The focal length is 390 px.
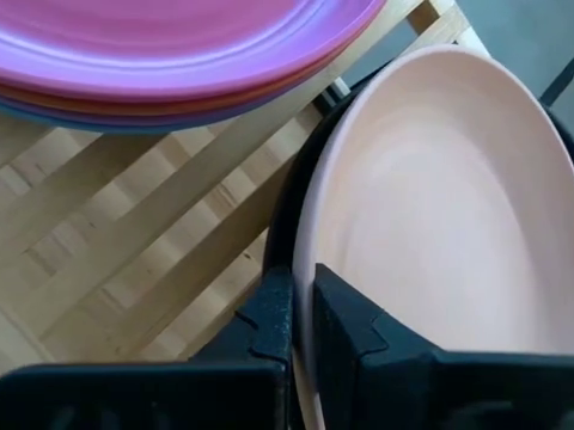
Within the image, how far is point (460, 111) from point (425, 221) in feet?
0.162

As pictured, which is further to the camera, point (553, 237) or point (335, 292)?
point (553, 237)

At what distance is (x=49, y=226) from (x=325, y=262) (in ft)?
0.319

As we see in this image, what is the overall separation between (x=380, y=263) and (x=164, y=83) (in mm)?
99

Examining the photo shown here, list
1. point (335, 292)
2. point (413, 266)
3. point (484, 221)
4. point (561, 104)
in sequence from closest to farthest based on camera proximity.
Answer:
point (335, 292), point (413, 266), point (484, 221), point (561, 104)

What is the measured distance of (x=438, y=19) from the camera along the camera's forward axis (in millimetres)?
212

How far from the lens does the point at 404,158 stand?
0.157 m

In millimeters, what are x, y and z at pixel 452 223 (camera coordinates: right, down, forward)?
(71, 4, 172)

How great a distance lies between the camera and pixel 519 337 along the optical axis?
185 mm

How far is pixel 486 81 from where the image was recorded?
16.3 cm

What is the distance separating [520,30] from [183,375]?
7.524 ft

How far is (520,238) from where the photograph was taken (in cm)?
19.4

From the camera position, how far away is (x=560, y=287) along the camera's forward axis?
0.195 meters

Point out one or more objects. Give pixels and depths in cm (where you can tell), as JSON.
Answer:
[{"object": "peach-pink plate", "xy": [459, 227], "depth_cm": 17.4}, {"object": "black plate", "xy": [284, 227]}]

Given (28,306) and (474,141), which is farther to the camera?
(474,141)

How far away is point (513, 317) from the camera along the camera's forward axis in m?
0.187

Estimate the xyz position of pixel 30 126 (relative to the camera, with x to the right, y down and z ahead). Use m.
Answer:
(-0.091, -0.031, 0.130)

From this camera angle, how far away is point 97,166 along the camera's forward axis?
0.456 ft
